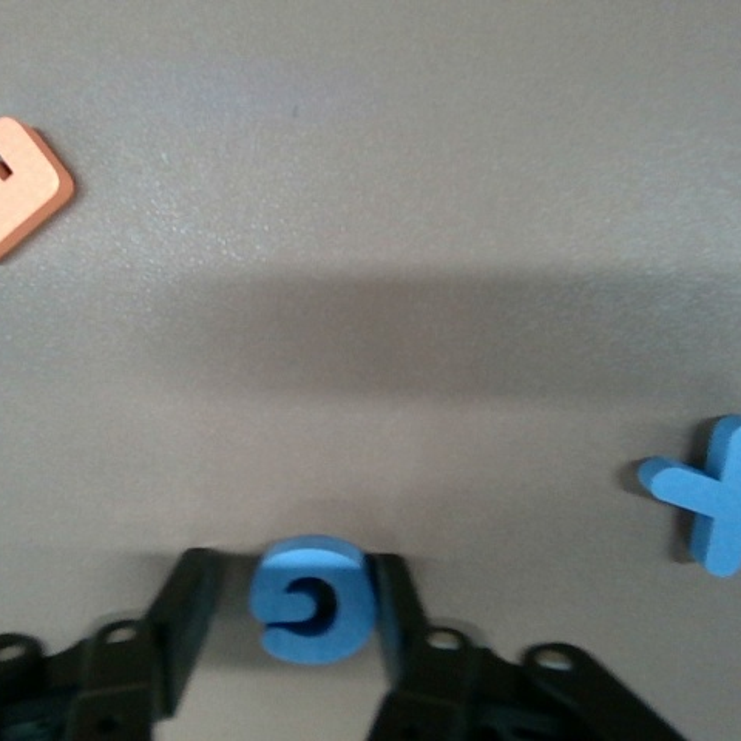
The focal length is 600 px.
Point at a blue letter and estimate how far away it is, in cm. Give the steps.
Location: (311, 599)
Edges: (313, 537), (313, 664)
Size in pixels = 664 - 537 = 127 px
Real size ≈ 3.3 cm
Distance from the camera = focal length · real size / size in pixels = 600 · 3.3 / 127 = 15.6 cm
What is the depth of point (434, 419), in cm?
14.6
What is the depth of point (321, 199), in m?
0.139
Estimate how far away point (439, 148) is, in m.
0.137
